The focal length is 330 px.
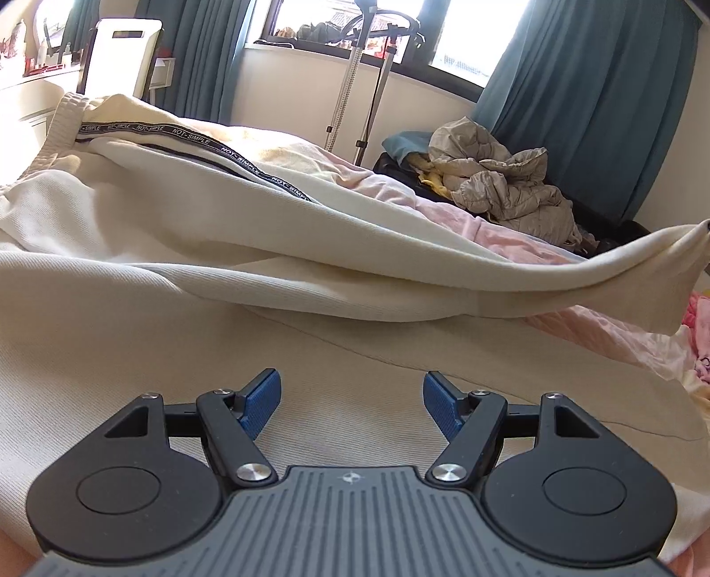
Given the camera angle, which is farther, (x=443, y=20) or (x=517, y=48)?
(x=443, y=20)

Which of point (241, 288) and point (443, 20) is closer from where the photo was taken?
point (241, 288)

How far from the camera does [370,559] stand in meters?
0.04

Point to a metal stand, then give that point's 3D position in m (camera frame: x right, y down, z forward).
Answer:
(345, 88), at (-0.024, -0.811, 1.119)

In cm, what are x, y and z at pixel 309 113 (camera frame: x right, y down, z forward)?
(-20.7, -89.1, 143.5)

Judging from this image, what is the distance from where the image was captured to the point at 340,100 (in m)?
1.16

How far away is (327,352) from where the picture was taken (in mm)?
207

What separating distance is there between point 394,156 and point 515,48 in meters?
0.83

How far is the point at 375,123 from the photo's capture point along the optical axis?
1.45m

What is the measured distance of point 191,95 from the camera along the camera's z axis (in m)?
1.31

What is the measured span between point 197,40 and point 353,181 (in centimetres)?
152.5

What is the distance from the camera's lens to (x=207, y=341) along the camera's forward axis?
175 mm

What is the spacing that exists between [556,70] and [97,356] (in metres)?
1.87

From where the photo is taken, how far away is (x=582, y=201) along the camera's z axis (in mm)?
1504

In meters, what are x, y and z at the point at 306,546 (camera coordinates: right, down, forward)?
(-0.007, 0.040, 0.041)

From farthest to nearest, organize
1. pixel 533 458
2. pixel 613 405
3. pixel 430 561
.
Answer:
pixel 613 405
pixel 533 458
pixel 430 561

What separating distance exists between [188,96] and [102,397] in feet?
5.75

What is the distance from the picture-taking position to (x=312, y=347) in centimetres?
20.6
